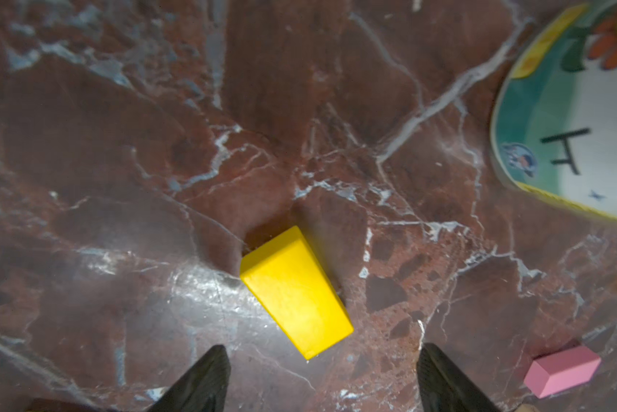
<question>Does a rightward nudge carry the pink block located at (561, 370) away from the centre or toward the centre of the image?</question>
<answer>Away from the centre</answer>
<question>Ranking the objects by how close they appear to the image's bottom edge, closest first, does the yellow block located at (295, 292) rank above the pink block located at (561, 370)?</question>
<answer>No</answer>
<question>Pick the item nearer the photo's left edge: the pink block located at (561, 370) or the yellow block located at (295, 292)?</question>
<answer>The yellow block</answer>
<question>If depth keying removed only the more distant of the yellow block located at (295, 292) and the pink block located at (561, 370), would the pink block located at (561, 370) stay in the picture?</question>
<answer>No</answer>
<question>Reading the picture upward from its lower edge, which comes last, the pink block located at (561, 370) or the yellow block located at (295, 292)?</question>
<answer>The yellow block</answer>
